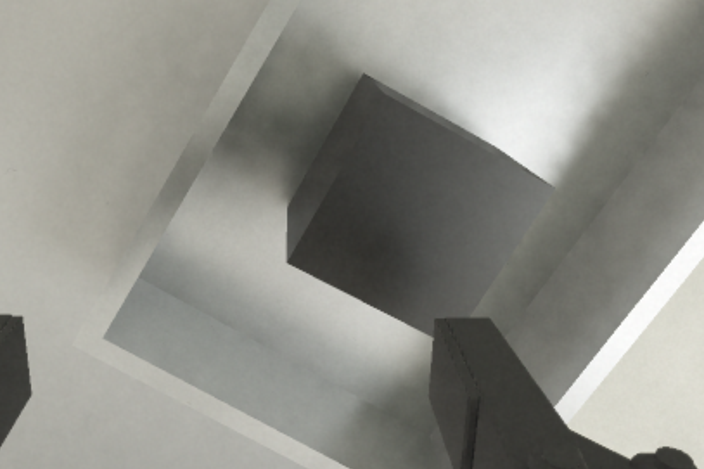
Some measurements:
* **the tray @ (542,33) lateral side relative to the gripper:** right
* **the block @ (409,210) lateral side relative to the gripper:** right
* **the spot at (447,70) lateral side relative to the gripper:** right
